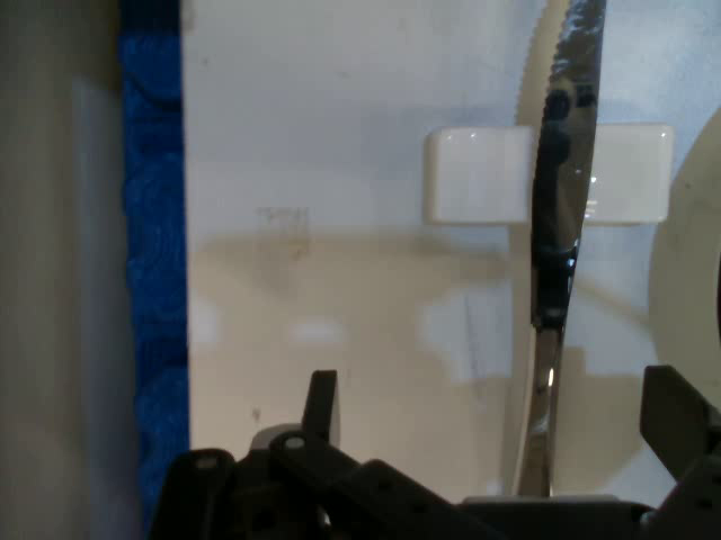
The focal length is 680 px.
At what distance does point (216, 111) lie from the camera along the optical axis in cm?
24.5

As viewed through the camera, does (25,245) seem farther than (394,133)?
Yes

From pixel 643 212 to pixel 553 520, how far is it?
0.139 meters

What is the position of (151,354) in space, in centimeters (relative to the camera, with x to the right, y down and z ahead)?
(-15.5, 6.4, 50.6)

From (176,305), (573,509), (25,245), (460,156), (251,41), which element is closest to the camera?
(573,509)

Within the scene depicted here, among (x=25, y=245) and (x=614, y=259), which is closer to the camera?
(x=614, y=259)

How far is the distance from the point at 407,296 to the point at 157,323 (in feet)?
0.998

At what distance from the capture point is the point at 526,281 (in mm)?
238

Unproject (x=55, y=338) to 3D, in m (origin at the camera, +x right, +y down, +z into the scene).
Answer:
(-0.249, 0.056, 0.562)

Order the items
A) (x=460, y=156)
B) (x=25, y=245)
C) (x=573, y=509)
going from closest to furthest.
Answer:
(x=573, y=509) < (x=460, y=156) < (x=25, y=245)

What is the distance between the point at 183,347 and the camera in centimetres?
49.6

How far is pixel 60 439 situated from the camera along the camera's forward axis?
57.2 centimetres

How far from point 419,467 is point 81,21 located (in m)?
0.489

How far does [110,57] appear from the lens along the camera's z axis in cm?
60.6

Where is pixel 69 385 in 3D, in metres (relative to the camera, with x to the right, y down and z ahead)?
(-0.246, 0.098, 0.579)

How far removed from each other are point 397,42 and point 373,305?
92 millimetres

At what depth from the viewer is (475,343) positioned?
0.243 m

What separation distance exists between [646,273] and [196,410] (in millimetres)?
170

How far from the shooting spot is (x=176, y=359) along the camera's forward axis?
496 millimetres

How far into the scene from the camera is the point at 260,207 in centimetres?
24.7

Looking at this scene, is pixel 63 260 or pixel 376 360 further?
pixel 63 260

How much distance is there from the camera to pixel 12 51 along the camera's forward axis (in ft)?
1.655

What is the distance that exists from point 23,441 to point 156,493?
125 millimetres
